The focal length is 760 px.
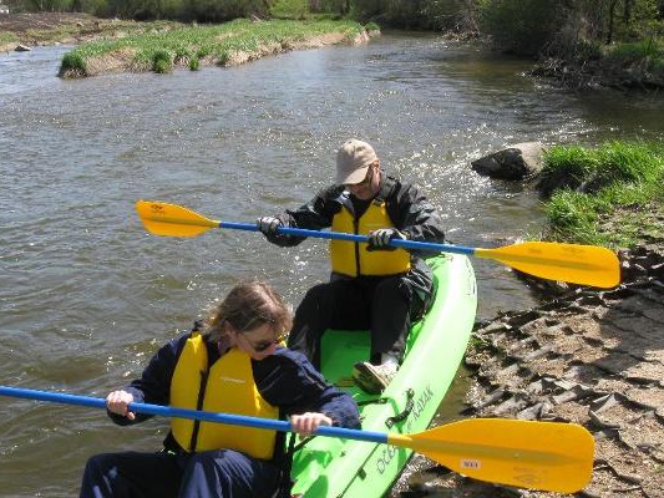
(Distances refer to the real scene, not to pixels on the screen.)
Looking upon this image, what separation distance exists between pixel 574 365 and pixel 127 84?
602 inches

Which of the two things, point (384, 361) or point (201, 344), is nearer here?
point (201, 344)

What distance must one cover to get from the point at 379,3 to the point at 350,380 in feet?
123

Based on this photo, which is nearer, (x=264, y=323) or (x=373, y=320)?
(x=264, y=323)

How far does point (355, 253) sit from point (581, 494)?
5.80 feet

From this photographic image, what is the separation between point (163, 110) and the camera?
45.6ft

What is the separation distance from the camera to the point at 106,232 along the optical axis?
24.8 ft

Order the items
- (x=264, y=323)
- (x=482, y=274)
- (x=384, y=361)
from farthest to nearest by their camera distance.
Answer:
(x=482, y=274), (x=384, y=361), (x=264, y=323)

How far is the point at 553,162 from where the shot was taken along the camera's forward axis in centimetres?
858

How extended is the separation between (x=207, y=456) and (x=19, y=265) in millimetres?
4845

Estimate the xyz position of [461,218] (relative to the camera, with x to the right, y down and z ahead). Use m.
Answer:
(1.33, -0.31, 7.83)

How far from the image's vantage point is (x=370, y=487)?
320 cm

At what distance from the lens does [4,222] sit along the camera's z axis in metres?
7.83

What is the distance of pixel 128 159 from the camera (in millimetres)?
10414

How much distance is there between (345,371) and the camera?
13.0ft

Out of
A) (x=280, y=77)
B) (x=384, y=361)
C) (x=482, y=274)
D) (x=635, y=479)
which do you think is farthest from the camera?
(x=280, y=77)

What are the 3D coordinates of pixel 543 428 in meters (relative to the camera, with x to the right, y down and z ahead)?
(0.74, 0.63, 2.66)

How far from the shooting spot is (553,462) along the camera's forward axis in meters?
2.65

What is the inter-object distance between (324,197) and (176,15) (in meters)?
43.4

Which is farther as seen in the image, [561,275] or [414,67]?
[414,67]

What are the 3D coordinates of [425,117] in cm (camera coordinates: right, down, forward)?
(158, -222, 1283)

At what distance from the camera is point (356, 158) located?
4.01 metres

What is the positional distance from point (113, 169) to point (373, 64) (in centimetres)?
1237
